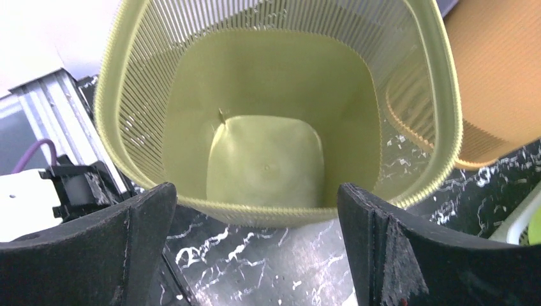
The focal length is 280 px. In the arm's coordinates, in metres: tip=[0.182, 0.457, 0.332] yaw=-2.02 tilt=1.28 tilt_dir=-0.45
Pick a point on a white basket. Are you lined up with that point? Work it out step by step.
White basket: at (511, 232)
Going straight down, the gripper lands at: (255, 244)
Error right in the image: about 0.337 m
Error up in the image: about 0.004 m
Image right, in the arm's axes = (cos(yaw), sin(yaw)) = (cos(-2.02), sin(-2.02)) = (-0.434, -0.901)
Image up, in the arm's axes = (-sin(yaw), cos(yaw)) = (0.901, -0.434)
Move = error right * image right + error up * image up = 0.337 * (-0.434, -0.901) + 0.004 * (0.901, -0.434) = (-0.143, -0.305) m
New position = tip + move = (0.182, 0.457) + (-0.143, -0.305) = (0.039, 0.152) m
Length of the move = sqrt((-0.143)^2 + (-0.305)^2) = 0.337 m
Lined up (within 0.02 m)? 0.337 >= 0.02, so no
